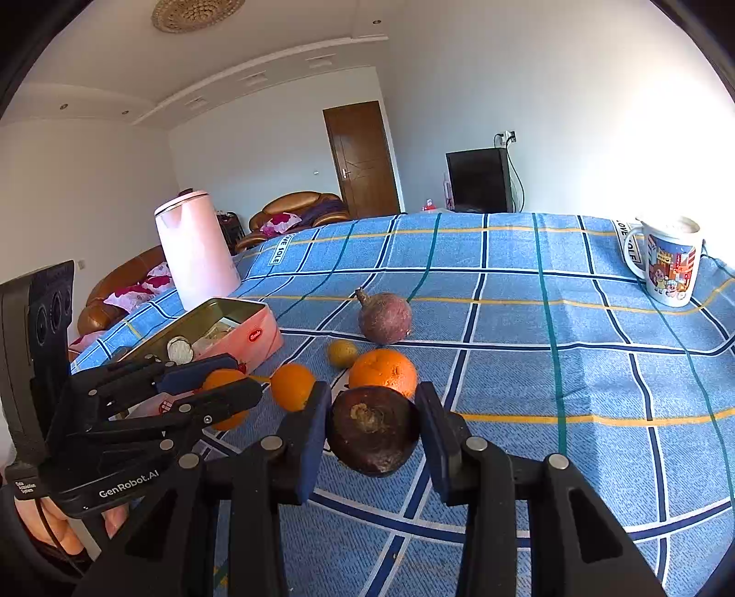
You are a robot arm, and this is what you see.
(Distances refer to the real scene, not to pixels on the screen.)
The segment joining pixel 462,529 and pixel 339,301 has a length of two hundred ninety-six millimetres.
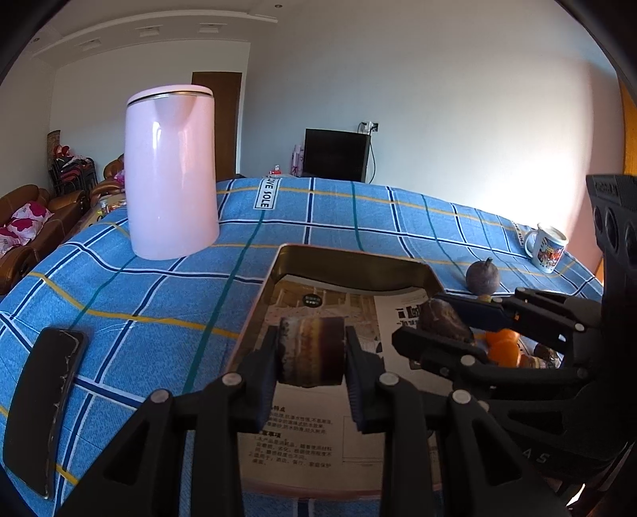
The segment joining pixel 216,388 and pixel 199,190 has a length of two hundred sixty-seven millimetres.
